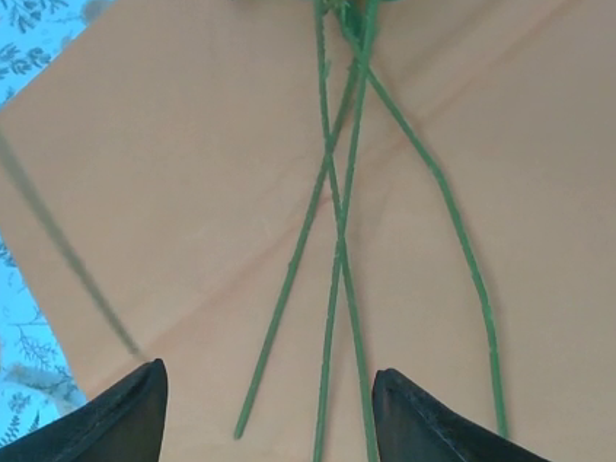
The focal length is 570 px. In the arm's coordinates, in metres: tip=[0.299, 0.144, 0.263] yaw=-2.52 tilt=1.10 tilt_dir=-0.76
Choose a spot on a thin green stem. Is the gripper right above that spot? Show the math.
Thin green stem: at (391, 104)
Spot straight below the gripper: (400, 404)
Offset right in the image ≈ 0.003 m
Offset up in the image ≈ 0.212 m
Image right, in the arm's axes = (cos(yaw), sin(yaw)) = (cos(-2.52), sin(-2.52)) = (-0.813, -0.582)
Image up, in the arm's axes = (-sin(yaw), cos(yaw)) = (0.582, -0.813)
Move = offset right · image right + offset up · image up = 0.003 · (-0.813, -0.582) + 0.212 · (0.582, -0.813) = (0.121, -0.174) m
Goal = tip + move = (0.299, 0.144) + (0.121, -0.174) = (0.420, -0.030) m
Length of the move = √(0.121² + (-0.174)²) = 0.212 m
Lined up (within 0.02 m)? 0.212 ≥ 0.02, so no
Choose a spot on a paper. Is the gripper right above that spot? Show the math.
Paper: at (565, 85)
Spot straight below the gripper: (400, 404)
Offset right in the image ≈ 0.117 m
Offset up in the image ≈ 0.208 m
Image right, in the arm's axes = (cos(yaw), sin(yaw)) = (cos(-2.52), sin(-2.52)) = (-0.813, -0.582)
Image up, in the arm's axes = (-sin(yaw), cos(yaw)) = (0.582, -0.813)
Move = offset right · image right + offset up · image up = 0.117 · (-0.813, -0.582) + 0.208 · (0.582, -0.813) = (0.026, -0.237) m
Goal = tip + move = (0.299, 0.144) + (0.026, -0.237) = (0.325, -0.093) m
Length of the move = √(0.026² + (-0.237)²) = 0.238 m
Lined up (within 0.02 m)? 0.238 ≥ 0.02, so no
